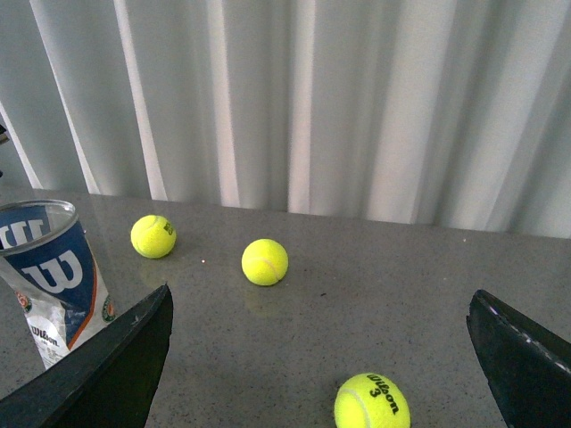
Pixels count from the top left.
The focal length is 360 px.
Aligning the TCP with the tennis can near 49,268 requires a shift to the left.
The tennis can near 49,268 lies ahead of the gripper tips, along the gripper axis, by 5.2 in.
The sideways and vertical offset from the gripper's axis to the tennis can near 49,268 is 7.3 in left and 3.7 in down.
